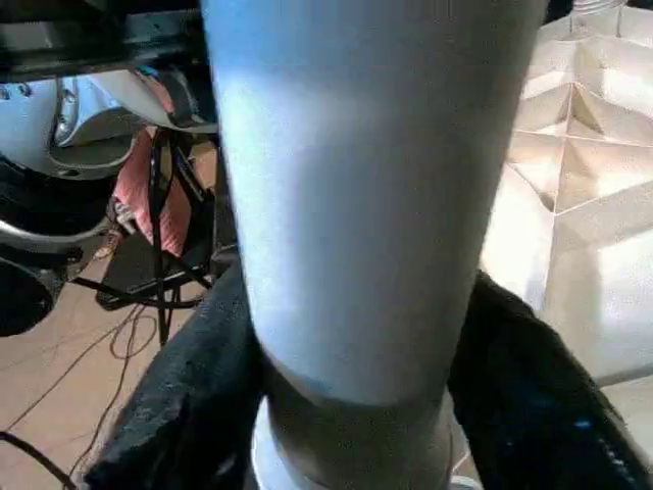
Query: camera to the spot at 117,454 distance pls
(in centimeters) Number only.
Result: 5.5
